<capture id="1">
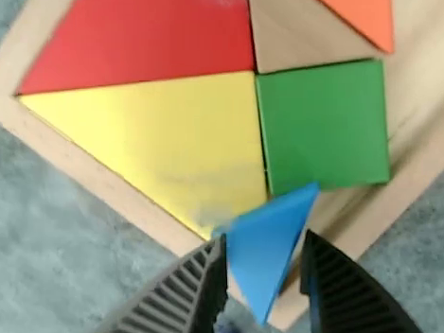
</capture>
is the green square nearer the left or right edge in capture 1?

Right.

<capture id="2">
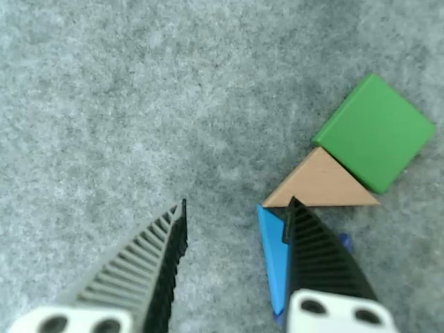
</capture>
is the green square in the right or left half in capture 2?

Right.

